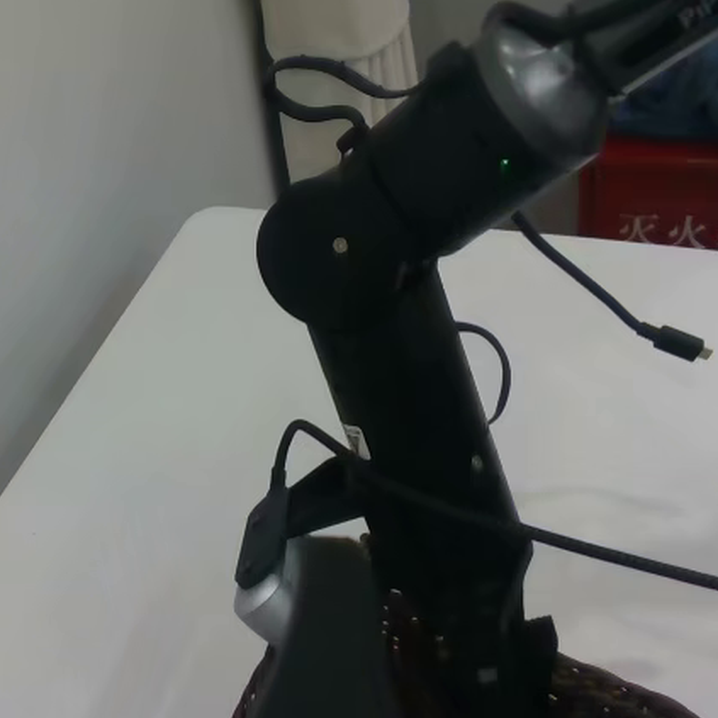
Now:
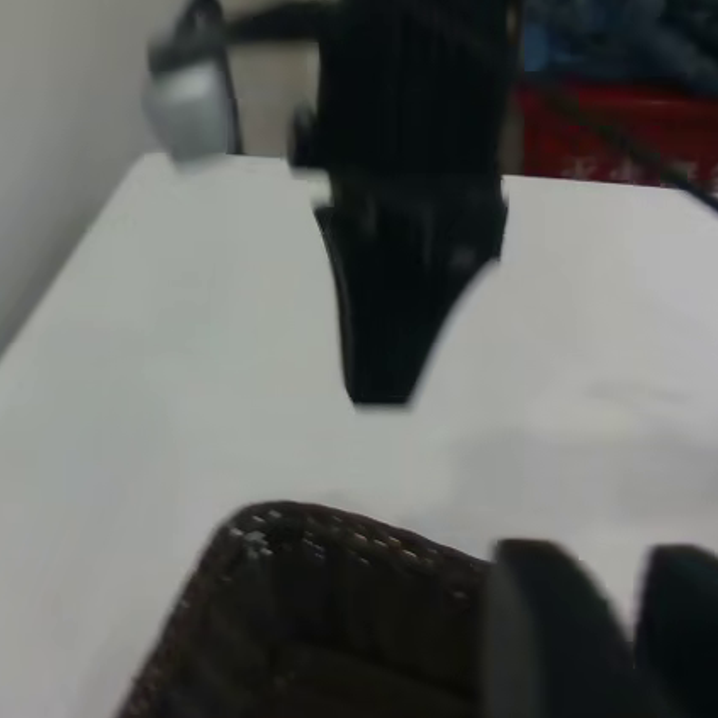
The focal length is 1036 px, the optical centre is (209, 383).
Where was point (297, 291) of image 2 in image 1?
hidden
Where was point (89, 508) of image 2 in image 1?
[143, 578]
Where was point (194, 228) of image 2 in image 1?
[250, 289]
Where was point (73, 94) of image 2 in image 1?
[129, 153]
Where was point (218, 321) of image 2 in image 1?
[275, 385]
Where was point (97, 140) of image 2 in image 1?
[151, 198]
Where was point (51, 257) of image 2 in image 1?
[103, 315]
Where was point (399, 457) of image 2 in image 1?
hidden
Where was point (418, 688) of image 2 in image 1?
out of view
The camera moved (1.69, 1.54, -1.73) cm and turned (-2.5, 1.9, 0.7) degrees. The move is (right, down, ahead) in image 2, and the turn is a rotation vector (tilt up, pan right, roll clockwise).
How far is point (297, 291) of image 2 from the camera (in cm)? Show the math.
Match in image 1: hidden, so can't triangulate
Estimated depth ≈ 80.5 cm
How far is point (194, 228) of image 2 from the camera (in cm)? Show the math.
Match in image 1: (250, 289)
Lens distortion: small
Corrected for the turn = (250, 289) rotated by (2.5, -1.9, -0.7) degrees = (214, 243)
Disparity in x = 214 - 194 = 20 px
Pixels from centre = 214 - 209 = 5 px
Depth = (focal length · move right - pixels from centre · move ahead) / disparity = (1036 · 1.69 - 5 · (-1.73)) / 20 = (1750.84 - (-8.65)) / 20 = 1759.49 / 20 = 88.0 cm
